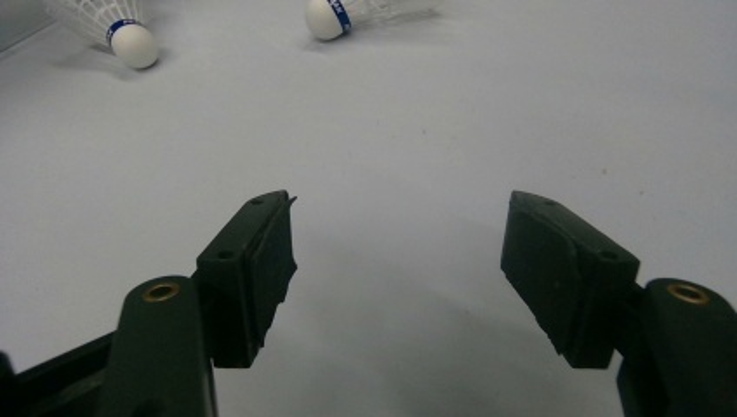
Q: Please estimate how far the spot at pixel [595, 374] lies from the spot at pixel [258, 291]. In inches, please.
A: Roughly 3.7 inches.
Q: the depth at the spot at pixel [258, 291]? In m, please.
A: Roughly 0.072 metres.
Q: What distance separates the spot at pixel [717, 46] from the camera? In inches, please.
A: Roughly 7.3 inches.
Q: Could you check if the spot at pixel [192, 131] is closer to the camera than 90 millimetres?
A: No.
